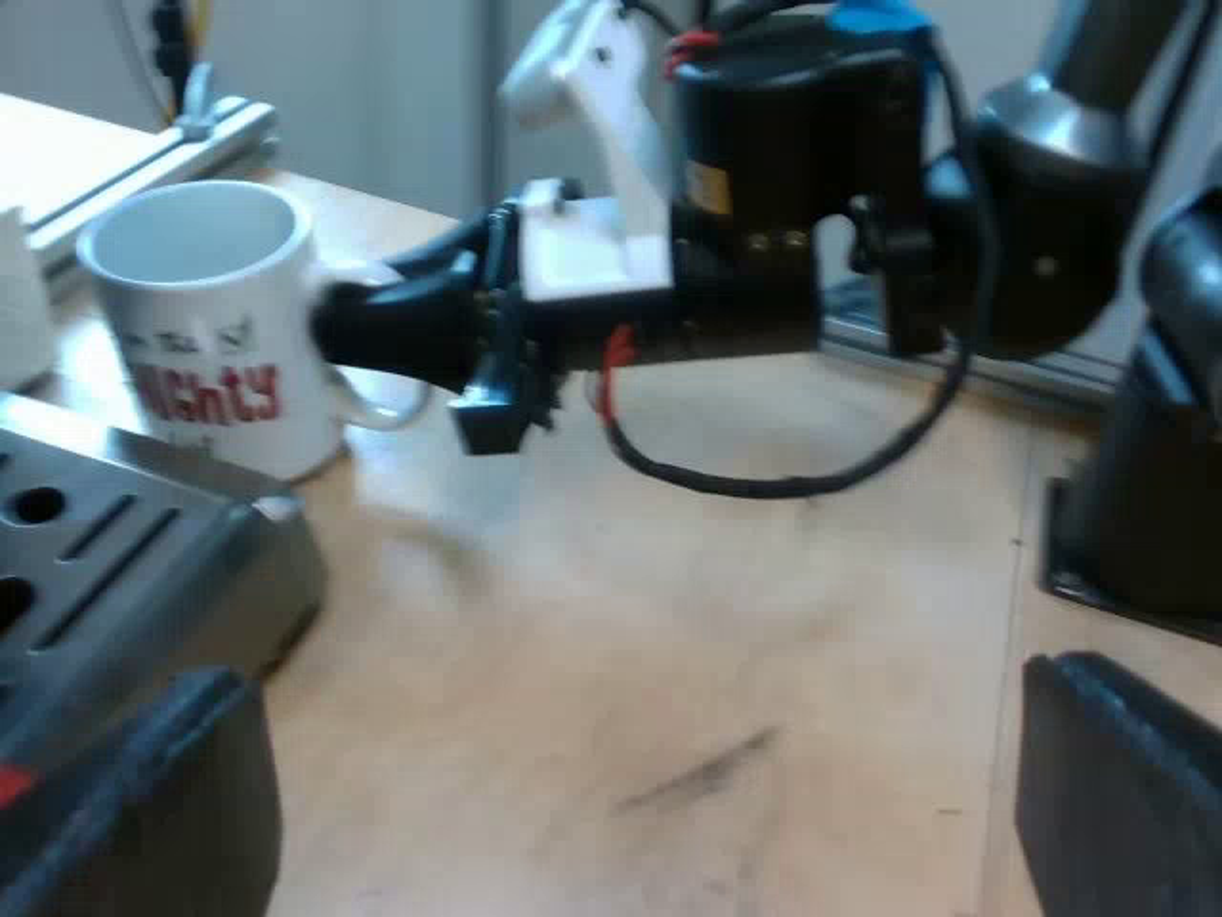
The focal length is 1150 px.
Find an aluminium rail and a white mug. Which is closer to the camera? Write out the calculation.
Aluminium rail: pixel (182, 146), depth ≈ 63.0 cm
White mug: pixel (201, 316), depth ≈ 39.9 cm
Depths: 39.9 < 63.0
Closer to the camera: white mug
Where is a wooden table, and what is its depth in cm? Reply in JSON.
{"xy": [728, 631], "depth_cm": 43.5}
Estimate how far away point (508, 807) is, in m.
0.365
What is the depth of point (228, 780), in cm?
10.7
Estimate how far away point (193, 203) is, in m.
0.452
